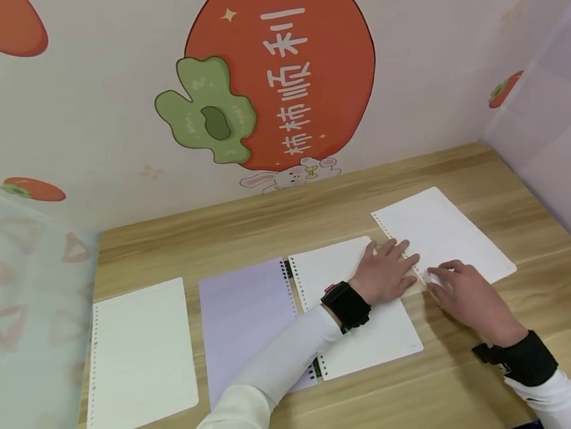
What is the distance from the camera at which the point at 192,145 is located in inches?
19.20

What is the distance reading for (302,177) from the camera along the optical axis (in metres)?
0.681

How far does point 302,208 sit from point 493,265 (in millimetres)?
416

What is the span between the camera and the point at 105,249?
67.4 centimetres

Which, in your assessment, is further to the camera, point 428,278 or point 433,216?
point 433,216

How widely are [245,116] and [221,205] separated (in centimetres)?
28.7

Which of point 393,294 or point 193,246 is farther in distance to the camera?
point 193,246

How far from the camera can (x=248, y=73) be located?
396 mm

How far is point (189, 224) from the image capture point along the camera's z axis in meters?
0.672

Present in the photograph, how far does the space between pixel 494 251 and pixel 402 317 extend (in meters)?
0.245

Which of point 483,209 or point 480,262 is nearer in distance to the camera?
point 480,262

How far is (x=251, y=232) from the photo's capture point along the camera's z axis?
642 mm

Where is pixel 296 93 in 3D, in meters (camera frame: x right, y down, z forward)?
(0.018, -0.214, 0.447)

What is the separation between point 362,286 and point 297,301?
0.497ft

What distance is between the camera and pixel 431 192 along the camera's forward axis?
63.0 cm

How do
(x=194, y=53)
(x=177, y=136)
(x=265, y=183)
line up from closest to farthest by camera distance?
(x=194, y=53) → (x=177, y=136) → (x=265, y=183)

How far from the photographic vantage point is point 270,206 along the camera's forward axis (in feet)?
2.201

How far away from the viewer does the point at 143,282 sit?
0.623 meters

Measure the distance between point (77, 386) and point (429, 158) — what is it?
89.3cm

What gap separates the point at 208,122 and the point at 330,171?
33.5 cm

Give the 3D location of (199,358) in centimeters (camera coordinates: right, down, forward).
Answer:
(-15.6, 29.2, 52.7)

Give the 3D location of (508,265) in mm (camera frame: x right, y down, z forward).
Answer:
(436, 112, 509)

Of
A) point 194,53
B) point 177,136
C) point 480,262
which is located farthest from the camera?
point 480,262
